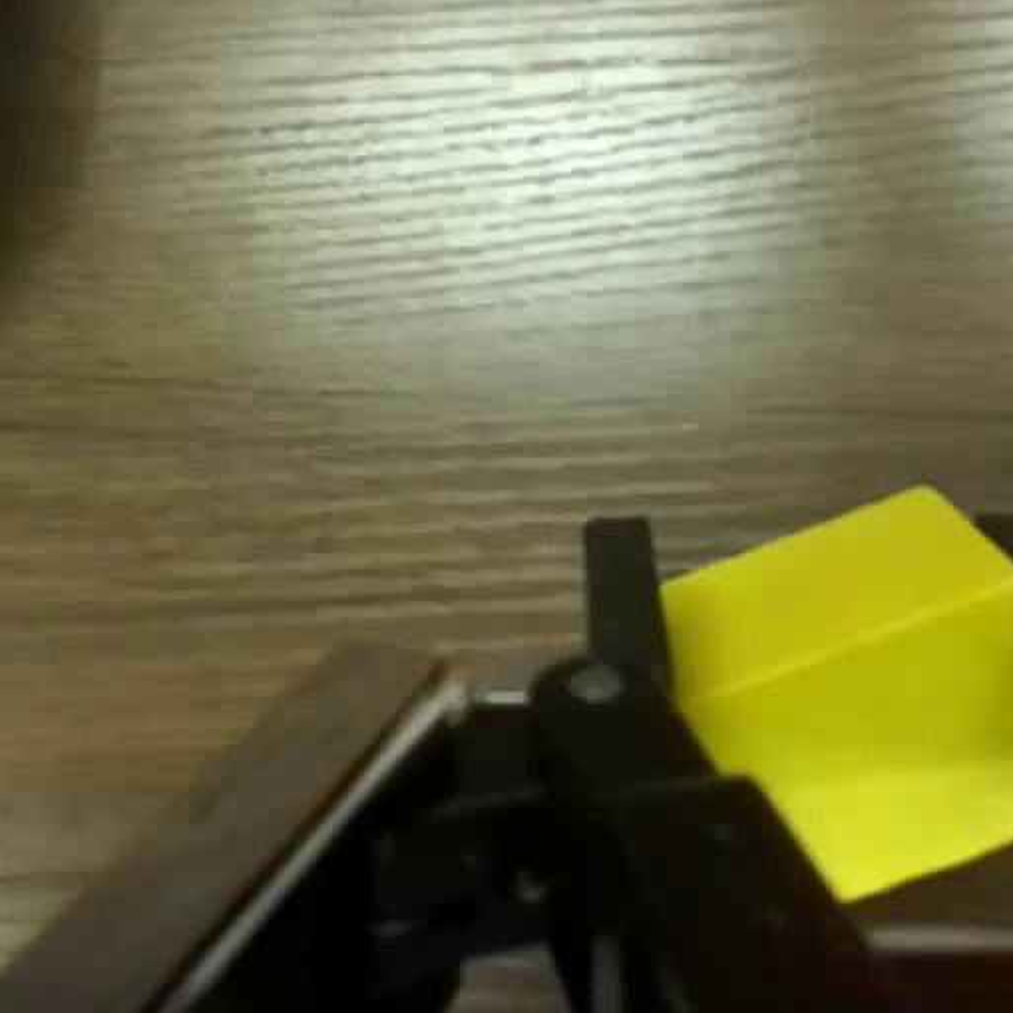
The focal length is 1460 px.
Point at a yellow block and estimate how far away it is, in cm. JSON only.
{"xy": [850, 633], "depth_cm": 14.4}
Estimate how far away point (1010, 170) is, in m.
0.201
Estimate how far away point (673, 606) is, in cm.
15.8
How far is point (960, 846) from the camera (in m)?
0.156
